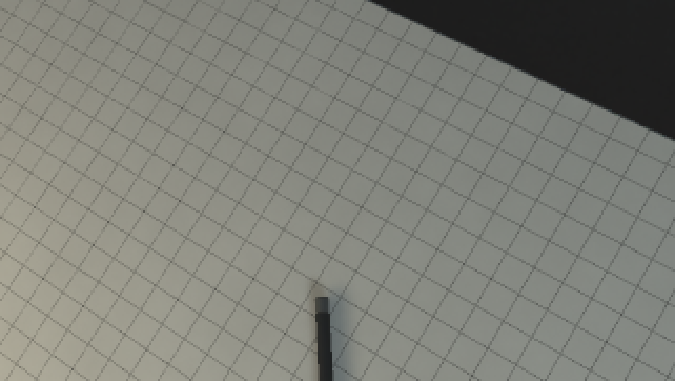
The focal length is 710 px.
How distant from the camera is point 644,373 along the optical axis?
377 millimetres

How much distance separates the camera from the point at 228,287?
0.442 metres

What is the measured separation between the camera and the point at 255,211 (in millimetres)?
453

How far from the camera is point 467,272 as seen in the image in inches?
16.28

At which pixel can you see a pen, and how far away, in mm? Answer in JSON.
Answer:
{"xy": [324, 375], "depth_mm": 405}

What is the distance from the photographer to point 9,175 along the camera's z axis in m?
0.500

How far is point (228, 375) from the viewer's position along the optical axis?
426mm
